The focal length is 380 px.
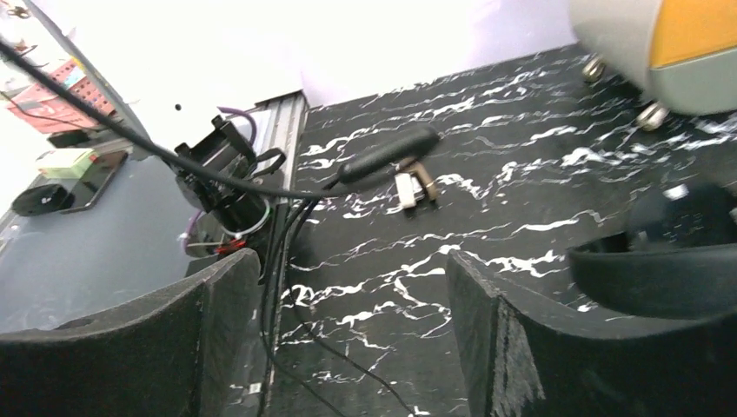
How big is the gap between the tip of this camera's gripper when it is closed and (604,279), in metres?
0.182

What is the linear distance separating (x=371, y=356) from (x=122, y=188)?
1.854ft

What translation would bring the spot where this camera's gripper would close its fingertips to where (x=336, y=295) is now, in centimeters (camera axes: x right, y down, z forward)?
(-2.6, 6.8, 24.0)

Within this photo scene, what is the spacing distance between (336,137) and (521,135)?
268 millimetres

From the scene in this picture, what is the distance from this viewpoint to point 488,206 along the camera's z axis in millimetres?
418

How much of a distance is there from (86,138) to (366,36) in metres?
0.649

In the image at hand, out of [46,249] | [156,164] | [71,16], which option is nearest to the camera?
[71,16]

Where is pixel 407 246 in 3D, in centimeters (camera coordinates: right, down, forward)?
(4.1, 3.7, 40.9)

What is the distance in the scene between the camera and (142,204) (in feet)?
1.969

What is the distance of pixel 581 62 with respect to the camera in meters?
0.555

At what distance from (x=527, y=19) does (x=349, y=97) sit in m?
0.321

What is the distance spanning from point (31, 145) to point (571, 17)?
1098mm

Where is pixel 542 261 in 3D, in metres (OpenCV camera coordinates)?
(0.165, 0.046, 0.357)

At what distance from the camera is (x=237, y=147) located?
40.3 centimetres

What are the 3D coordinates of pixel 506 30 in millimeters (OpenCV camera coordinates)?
(231, -306, 631)

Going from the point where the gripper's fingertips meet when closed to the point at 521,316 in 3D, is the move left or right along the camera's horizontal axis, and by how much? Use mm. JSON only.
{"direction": "right", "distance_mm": 39}

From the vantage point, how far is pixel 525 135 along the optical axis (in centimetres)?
48.1

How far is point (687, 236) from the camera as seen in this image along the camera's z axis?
306mm

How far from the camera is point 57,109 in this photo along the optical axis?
0.754 metres

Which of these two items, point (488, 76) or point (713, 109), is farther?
point (488, 76)

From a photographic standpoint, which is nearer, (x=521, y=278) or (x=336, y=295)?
(x=521, y=278)

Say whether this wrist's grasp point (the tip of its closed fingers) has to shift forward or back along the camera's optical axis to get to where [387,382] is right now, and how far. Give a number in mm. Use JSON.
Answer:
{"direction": "forward", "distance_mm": 168}

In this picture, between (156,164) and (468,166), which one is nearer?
(468,166)

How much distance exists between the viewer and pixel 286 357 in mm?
357

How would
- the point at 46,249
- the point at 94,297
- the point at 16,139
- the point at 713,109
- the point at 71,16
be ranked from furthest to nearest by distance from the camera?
the point at 16,139 > the point at 46,249 > the point at 94,297 > the point at 713,109 > the point at 71,16

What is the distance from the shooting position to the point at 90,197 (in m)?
0.646

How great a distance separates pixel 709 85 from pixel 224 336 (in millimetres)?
493
